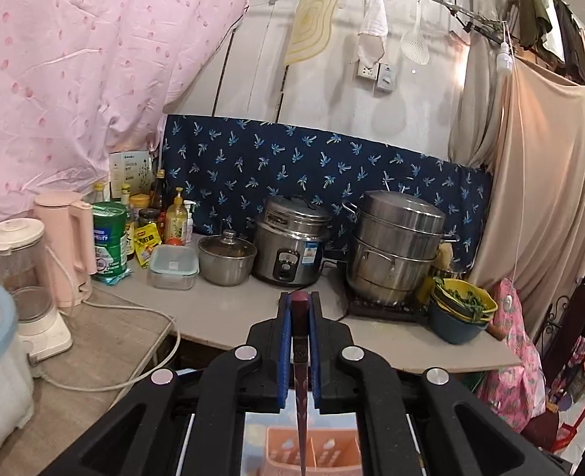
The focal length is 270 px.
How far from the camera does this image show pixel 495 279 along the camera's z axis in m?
0.971

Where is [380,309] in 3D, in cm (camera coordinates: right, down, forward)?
(26.4, 21.6, 78.0)

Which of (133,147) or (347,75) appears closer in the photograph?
(133,147)

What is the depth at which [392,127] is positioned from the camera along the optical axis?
1.076 m

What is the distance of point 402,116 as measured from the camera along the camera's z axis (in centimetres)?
105.9

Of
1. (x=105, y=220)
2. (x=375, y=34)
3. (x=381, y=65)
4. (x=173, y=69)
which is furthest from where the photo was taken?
(x=381, y=65)

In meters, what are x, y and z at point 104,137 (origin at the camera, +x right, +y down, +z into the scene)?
(-0.619, -0.320, 0.700)

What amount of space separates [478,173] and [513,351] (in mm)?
765

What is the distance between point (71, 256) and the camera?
45.0 cm

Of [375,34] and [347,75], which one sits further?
[347,75]

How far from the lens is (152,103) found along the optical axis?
0.812 metres

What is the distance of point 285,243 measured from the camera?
2.706 ft

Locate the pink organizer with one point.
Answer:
(326, 469)

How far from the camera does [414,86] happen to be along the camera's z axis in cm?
101.4

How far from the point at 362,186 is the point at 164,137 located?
85.0 cm

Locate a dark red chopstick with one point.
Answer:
[300,385]

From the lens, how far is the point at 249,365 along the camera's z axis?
0.071m

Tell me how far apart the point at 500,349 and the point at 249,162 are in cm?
116.3

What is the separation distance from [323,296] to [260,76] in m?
0.927
